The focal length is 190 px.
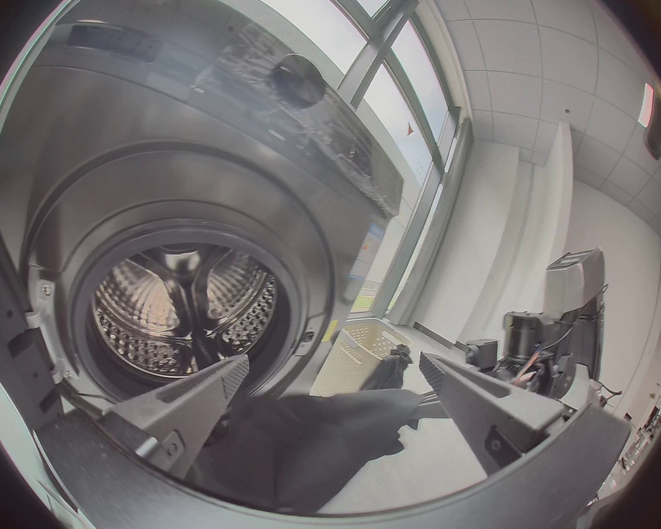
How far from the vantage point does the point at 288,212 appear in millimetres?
218

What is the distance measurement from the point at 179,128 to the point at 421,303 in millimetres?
2526

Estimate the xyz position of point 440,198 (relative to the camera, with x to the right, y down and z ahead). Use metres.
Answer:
(1.290, -0.776, 1.922)

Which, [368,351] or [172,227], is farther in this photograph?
[368,351]

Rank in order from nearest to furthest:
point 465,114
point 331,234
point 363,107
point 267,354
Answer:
1. point 331,234
2. point 267,354
3. point 363,107
4. point 465,114

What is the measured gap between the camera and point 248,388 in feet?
0.931

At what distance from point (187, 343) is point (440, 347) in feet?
7.893

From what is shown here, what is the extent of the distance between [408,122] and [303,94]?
5.635 feet

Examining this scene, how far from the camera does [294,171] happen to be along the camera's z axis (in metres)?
0.193

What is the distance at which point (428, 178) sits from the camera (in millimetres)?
1852

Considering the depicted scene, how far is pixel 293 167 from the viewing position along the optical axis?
19.0 cm

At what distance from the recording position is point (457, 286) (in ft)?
6.533

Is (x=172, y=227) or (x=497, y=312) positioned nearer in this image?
(x=172, y=227)

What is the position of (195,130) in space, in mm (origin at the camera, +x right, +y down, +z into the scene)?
(-115, -114, 114)

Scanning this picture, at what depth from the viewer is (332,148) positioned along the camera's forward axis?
0.205 m

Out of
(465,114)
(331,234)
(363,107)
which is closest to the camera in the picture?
(331,234)

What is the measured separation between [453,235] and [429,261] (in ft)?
1.632

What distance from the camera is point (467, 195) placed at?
1.994 metres

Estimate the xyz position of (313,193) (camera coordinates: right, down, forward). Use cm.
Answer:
(-2.2, -8.8, 22.3)

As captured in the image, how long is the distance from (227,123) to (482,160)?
3.107 meters

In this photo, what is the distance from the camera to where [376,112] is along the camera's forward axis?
1.017 metres

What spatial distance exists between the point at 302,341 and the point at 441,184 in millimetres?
2375

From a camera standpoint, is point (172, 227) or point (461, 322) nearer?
point (172, 227)
